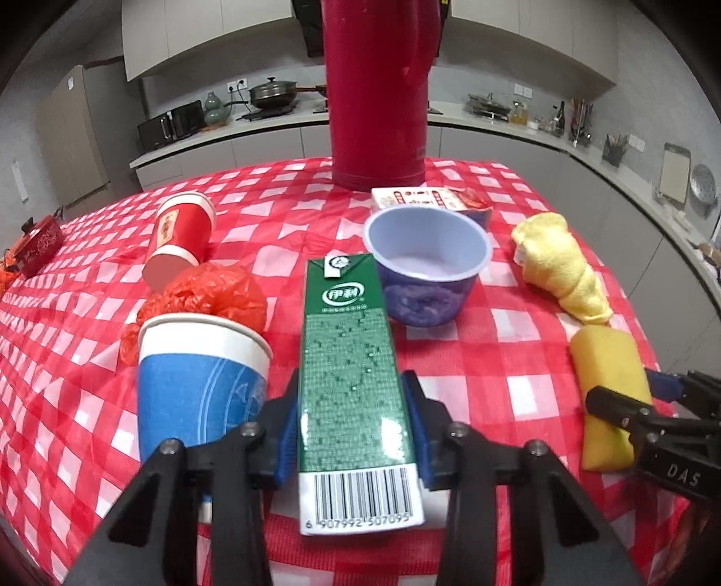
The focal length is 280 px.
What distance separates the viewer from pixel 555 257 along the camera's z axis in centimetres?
16.6

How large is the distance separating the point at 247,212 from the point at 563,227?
33.4 centimetres

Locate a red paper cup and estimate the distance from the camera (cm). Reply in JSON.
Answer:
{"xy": [180, 235], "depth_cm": 19.1}

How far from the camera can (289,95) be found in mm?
1331

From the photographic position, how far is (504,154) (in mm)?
1265

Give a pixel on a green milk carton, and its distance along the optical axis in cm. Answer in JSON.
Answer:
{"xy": [352, 383], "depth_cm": 9.5}

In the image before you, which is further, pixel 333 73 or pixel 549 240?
pixel 333 73

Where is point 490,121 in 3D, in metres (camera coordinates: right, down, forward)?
(0.835, -1.127, 1.234)

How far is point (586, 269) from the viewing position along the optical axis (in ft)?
0.536

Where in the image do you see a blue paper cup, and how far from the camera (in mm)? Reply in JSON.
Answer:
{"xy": [198, 383], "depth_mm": 96}

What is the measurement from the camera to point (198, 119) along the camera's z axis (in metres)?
1.465

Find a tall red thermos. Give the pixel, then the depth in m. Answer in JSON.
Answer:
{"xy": [379, 90], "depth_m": 0.229}

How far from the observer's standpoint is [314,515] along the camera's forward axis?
6.2cm

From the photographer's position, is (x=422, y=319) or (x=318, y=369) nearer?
(x=318, y=369)

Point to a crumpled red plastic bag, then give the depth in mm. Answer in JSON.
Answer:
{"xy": [207, 298], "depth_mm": 141}

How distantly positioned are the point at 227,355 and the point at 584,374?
0.679ft

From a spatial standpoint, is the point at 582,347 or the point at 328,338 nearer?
the point at 328,338

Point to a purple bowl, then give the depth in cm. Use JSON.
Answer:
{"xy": [426, 262], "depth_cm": 20.7}

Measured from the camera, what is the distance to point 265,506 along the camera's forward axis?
0.105m

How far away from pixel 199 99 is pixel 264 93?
73.1cm

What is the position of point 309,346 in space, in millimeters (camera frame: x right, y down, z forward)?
(-17, 15, 107)

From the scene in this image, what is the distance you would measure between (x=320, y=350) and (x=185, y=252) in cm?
15.6

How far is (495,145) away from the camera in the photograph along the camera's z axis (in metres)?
1.238
